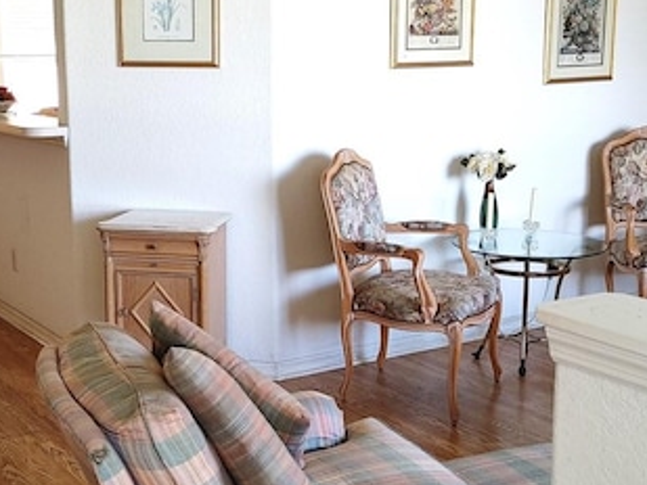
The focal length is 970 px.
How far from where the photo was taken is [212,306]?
3.96 metres

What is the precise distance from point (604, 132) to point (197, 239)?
2457 mm

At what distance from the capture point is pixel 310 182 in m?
4.23

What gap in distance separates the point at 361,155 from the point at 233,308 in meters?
0.88

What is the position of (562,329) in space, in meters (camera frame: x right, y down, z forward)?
(0.28, 0.10, 1.15)

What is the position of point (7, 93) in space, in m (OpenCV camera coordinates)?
(-1.72, -0.82, 5.17)

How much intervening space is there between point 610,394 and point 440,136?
139 inches

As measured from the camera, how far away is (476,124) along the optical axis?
184 inches

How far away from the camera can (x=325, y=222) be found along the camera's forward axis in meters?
4.30

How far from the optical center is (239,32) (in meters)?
4.01

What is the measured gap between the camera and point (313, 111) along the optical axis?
418 centimetres

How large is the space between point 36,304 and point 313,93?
1.82 metres

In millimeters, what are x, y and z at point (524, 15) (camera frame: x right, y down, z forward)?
(953, -1085, 4702)

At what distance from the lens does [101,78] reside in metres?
4.08

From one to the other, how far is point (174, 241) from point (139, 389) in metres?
2.01

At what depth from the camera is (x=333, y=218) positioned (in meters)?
3.99

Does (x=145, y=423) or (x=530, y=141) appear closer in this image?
(x=145, y=423)

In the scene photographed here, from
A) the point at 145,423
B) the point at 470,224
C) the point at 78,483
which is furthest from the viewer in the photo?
the point at 470,224

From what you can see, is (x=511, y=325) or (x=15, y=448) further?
(x=511, y=325)

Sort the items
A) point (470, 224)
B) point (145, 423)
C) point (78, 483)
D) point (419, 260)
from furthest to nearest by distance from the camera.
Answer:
point (470, 224) → point (419, 260) → point (78, 483) → point (145, 423)

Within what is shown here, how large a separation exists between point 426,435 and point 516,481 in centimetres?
132

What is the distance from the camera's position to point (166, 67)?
13.3 ft

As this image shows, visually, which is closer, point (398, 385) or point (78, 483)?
point (78, 483)
